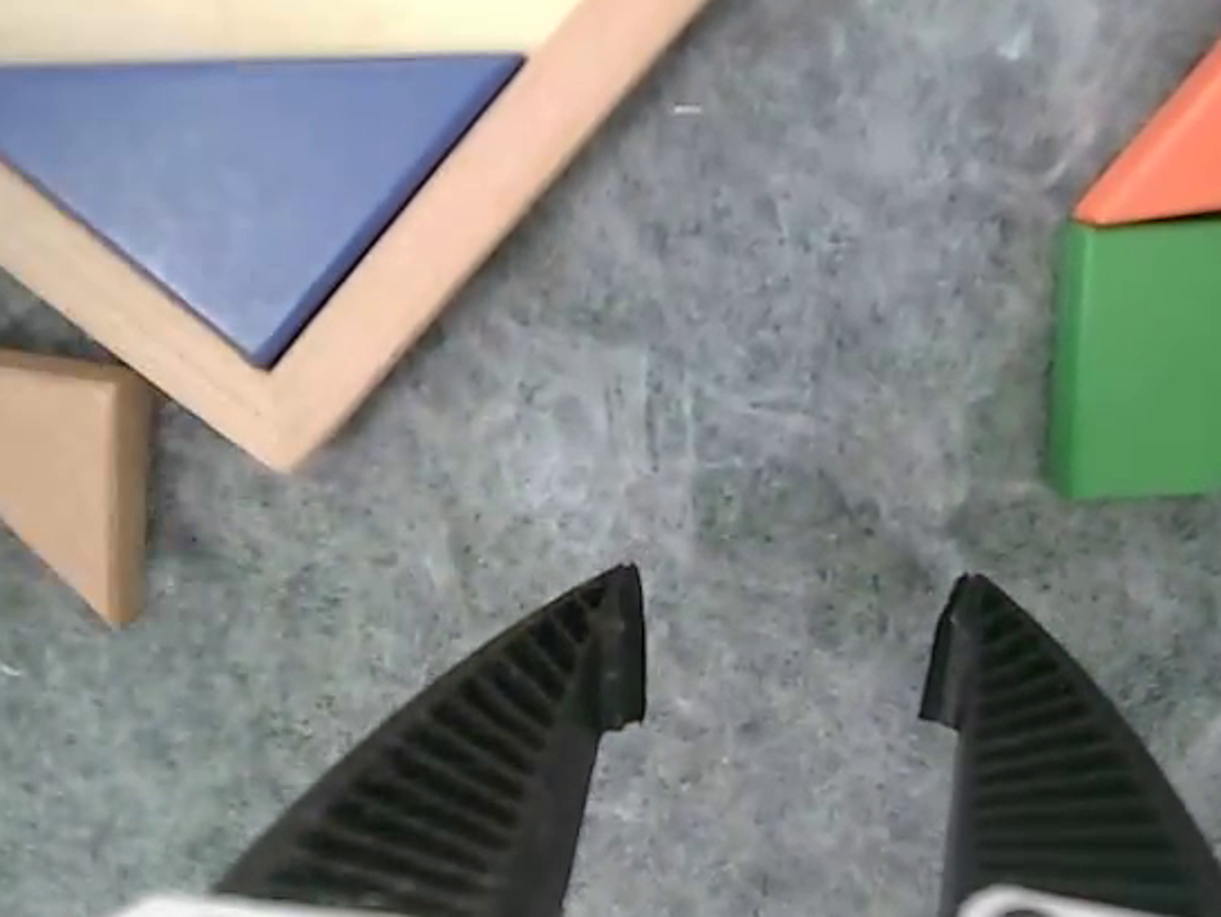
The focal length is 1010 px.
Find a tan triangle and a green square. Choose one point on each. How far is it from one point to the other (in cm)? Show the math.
Tan triangle: pixel (79, 466), depth: about 12.8 cm
Green square: pixel (1199, 352), depth: about 12.7 cm
Difference across the image: about 14.2 cm
Depth difference = 12.8 - 12.7 = 0.1 cm
Straight-line distance = sqrt(difference across the image^2 + depth difference^2) = sqrt(14.2^2 + 0.1^2) = 14.2 cm
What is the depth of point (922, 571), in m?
0.143
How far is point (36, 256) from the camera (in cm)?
11.7
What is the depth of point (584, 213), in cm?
12.8
